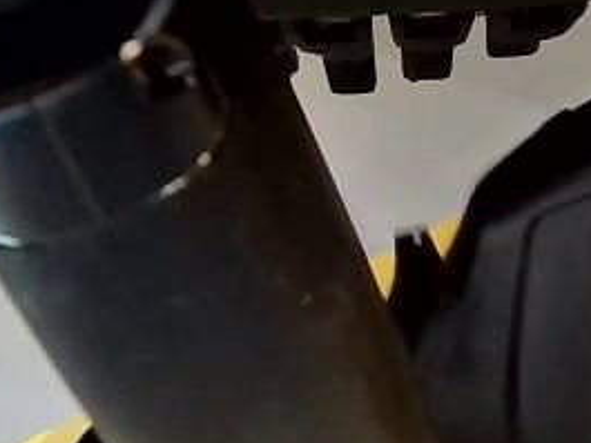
For this image, determine the depth of point (x=317, y=419).
Answer:
Maybe 2.7 inches.
How far away does point (x=369, y=430) sit from the point where this was shot?
Answer:
I'd estimate 2.8 inches.
If I'm looking through this camera, how far away is point (x=230, y=415)?
Answer:
2.6 inches, roughly.
